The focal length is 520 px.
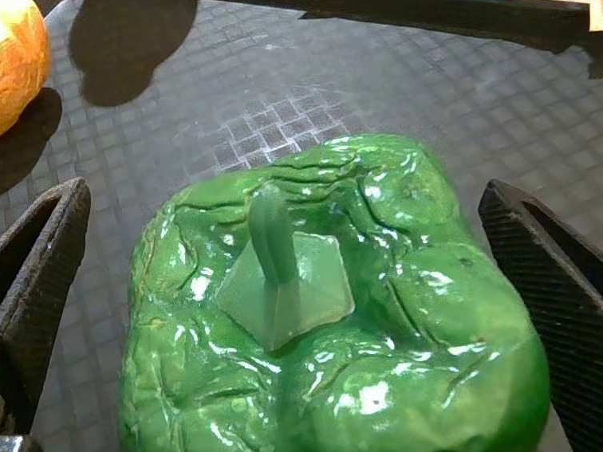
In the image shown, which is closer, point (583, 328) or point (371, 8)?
point (583, 328)

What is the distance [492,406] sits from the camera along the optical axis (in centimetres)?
7.3

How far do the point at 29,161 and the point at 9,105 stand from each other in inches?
1.11

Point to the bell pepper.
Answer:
(330,320)

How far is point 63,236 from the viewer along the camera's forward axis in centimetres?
10.0

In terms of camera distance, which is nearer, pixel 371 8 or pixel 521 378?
pixel 521 378

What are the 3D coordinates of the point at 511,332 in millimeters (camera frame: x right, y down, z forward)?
(30, 15, 78)

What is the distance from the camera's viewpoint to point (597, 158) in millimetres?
187

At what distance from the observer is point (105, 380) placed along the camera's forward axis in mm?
148

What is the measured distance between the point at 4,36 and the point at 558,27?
0.765ft

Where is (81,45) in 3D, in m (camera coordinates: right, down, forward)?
(-0.112, -0.092, 0.250)

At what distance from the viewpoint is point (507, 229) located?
0.385 ft

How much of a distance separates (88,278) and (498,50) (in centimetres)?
19.1

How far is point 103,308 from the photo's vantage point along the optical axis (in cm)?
16.2

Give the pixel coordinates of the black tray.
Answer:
[451, 112]

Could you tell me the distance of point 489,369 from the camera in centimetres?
7.5

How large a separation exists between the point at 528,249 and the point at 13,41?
20.8 centimetres

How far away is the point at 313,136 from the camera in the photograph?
0.201 meters

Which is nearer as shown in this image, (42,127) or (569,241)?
(569,241)
